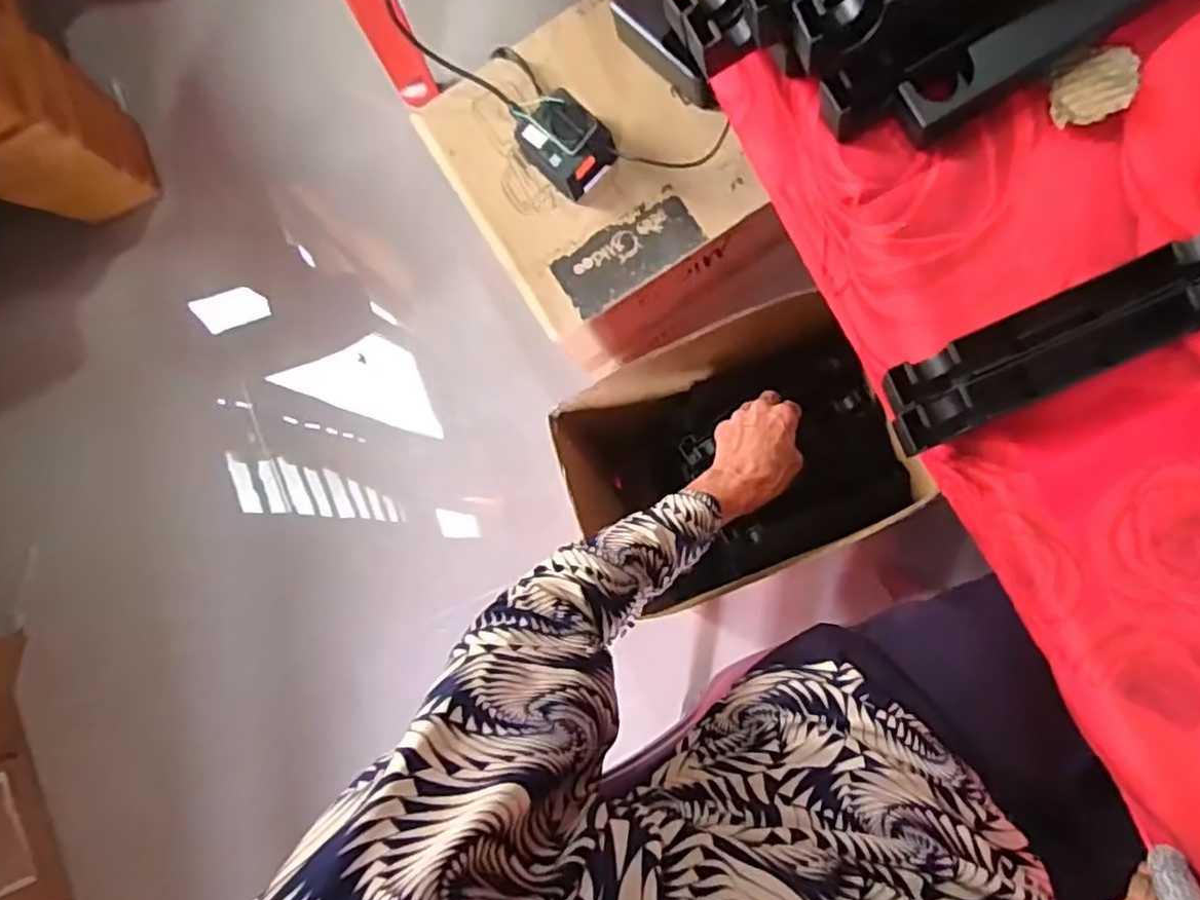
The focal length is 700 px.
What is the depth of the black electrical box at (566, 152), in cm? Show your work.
Endpoints: (515, 108), (593, 183)
True size ≈ 11.4 cm
Size in pixels = √((593 − 515)² + (183 − 108)²) = 108 px
Distance from the camera = focal length × true size / size in pixels = 700 × 11.4 / 108 = 73.9 cm
